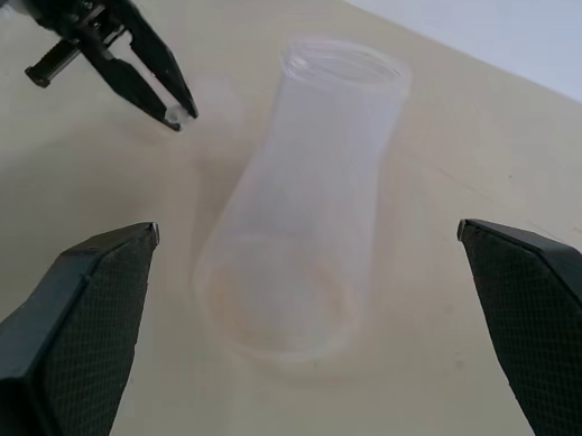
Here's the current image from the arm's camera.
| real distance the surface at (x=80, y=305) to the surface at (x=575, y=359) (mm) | 72 |
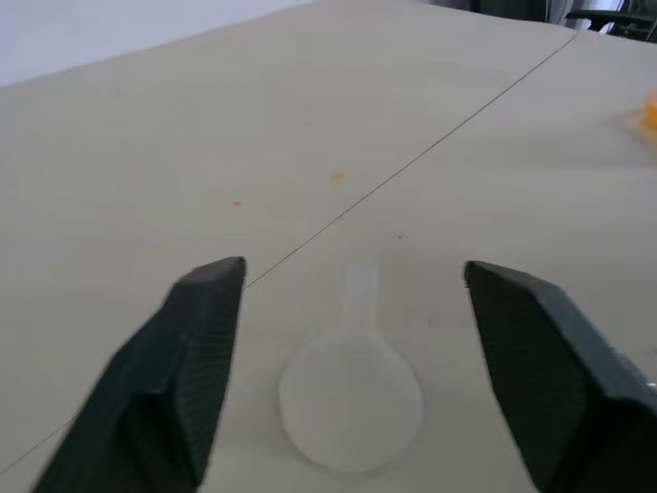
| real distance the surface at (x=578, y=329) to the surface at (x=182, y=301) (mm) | 67 |
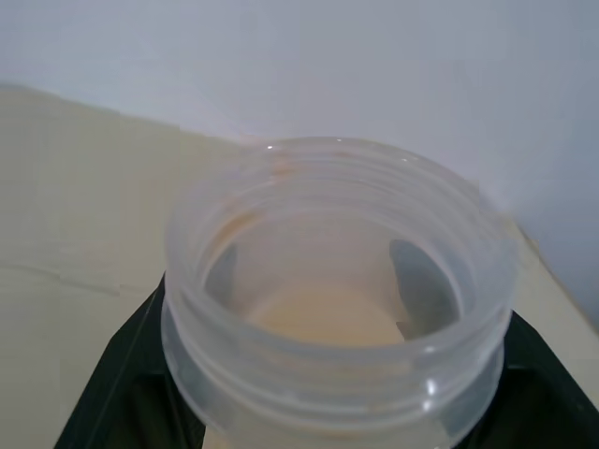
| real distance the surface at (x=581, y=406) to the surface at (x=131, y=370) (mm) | 75 |
